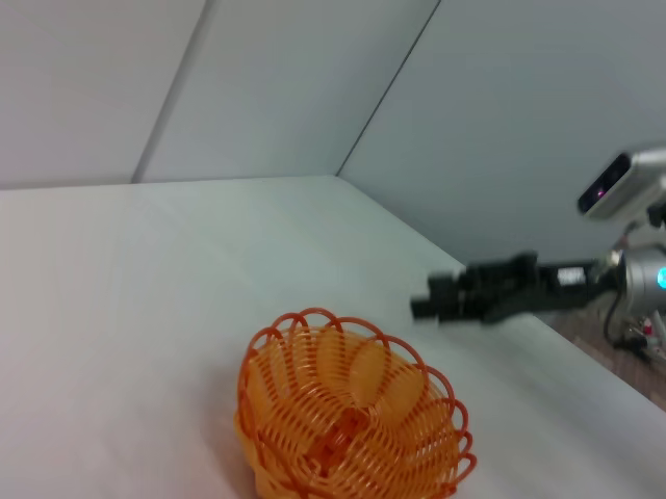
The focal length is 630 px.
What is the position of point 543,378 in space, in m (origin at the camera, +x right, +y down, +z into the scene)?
(0.216, 0.126, 0.633)

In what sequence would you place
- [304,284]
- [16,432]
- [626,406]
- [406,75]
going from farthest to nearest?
1. [406,75]
2. [626,406]
3. [304,284]
4. [16,432]

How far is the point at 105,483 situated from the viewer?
11.02 inches

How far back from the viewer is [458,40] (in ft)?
2.60

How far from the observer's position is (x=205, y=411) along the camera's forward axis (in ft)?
1.14

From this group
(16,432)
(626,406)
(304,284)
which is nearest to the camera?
(16,432)

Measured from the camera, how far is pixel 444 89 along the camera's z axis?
0.81 m

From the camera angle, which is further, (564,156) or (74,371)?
(564,156)

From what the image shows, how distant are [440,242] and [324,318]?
38.0cm

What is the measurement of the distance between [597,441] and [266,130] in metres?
0.43

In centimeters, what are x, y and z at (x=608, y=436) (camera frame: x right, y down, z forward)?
(26.1, 17.1, 59.4)

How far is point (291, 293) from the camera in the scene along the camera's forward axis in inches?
20.30

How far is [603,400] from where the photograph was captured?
666 millimetres

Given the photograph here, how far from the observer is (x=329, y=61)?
2.196ft

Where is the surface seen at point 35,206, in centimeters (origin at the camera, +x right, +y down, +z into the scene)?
(-19.7, -3.1, 43.5)

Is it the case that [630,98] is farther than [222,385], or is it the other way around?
[630,98]

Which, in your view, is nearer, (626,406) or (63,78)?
(63,78)

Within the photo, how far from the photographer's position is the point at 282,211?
66.2cm

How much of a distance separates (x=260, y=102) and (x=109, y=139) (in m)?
0.17

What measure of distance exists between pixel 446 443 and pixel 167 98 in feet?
1.09

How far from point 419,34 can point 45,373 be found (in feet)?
2.14

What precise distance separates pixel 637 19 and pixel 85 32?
0.58 m

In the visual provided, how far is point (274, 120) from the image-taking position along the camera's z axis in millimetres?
653
